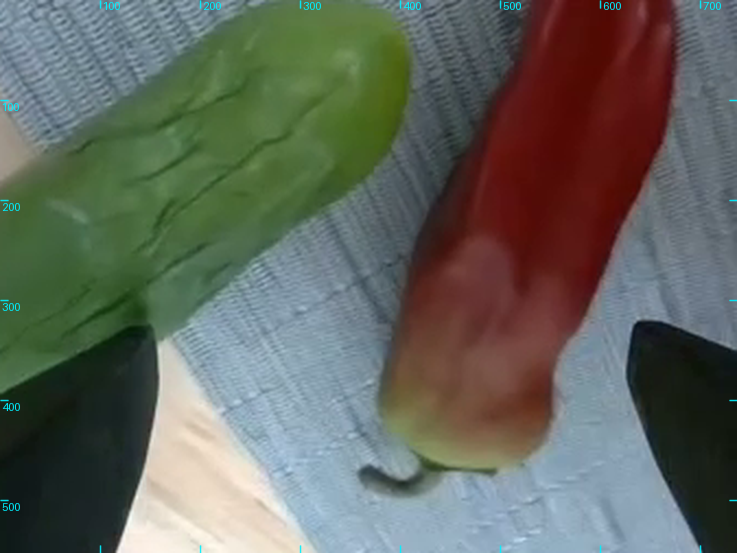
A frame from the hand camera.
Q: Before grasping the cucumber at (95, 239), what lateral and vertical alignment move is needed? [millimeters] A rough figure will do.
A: left: 45 and up: 18
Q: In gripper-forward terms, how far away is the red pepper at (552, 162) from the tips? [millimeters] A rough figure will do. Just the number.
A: 24
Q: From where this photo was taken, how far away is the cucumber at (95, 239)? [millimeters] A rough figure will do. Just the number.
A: 107
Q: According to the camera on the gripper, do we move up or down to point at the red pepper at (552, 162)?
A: up
